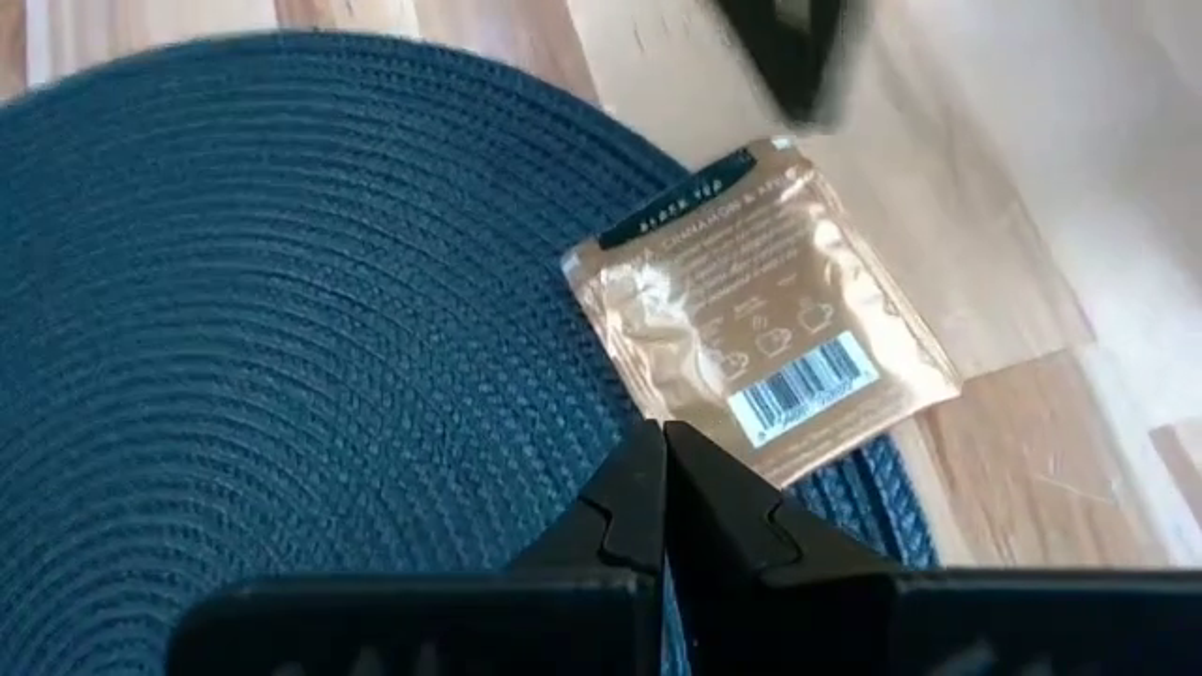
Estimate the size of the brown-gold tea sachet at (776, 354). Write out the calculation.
Physical size ≈ 7.4 cm
Edges: (677, 187), (836, 455)
Size in pixels = sqrt((836 - 677)^2 + (455 - 187)^2) = 312 px
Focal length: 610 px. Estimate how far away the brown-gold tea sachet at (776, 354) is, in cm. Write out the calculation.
Distance = focal length * physical size / size in pixels = 610 * 7.4 / 312 = 14.5 cm
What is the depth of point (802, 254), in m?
0.144
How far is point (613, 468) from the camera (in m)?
0.083
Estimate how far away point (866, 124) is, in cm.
15.5
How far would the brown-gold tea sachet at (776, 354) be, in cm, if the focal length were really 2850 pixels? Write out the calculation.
Distance = focal length * physical size / size in pixels = 2850 * 7.4 / 312 = 67.6 cm
